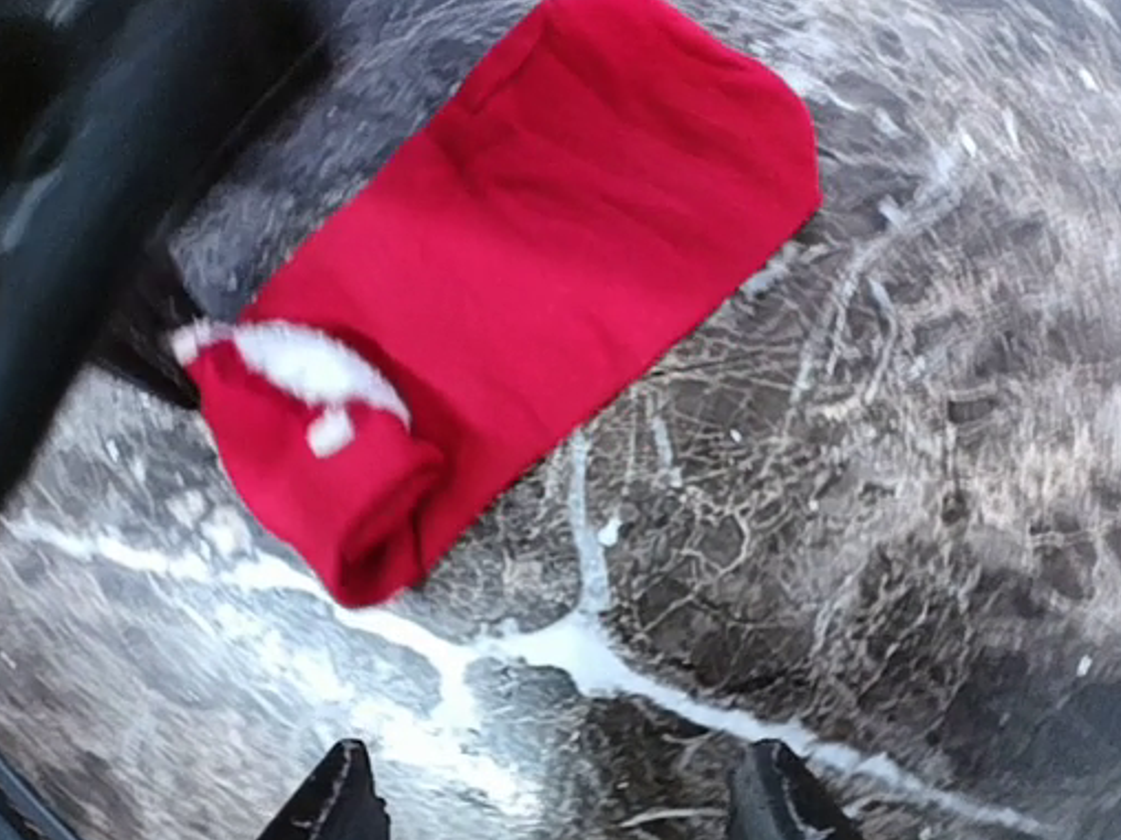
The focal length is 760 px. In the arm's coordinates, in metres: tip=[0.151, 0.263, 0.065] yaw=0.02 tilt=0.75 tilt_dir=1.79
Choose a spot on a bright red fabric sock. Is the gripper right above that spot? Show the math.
Bright red fabric sock: at (618, 166)
Where the gripper would land: (619, 680)
Offset right in the image ≈ 0.001 m
Offset up in the image ≈ 0.105 m
Image right, in the arm's axes = (cos(yaw), sin(yaw)) = (cos(0.02), sin(0.02)) = (1.000, 0.020)
Image up, in the arm's axes = (-sin(yaw), cos(yaw)) = (-0.020, 1.000)
Move = offset right * image right + offset up * image up = 0.001 * (1.000, 0.020) + 0.105 * (-0.020, 1.000) = (-0.001, 0.105) m
Goal = tip + move = (0.151, 0.263) + (-0.001, 0.105) = (0.150, 0.368) m
Distance to move = sqrt((-0.001)^2 + 0.105^2) = 0.105 m
Lined up (within 0.02 m)? 0.105 >= 0.02, so no
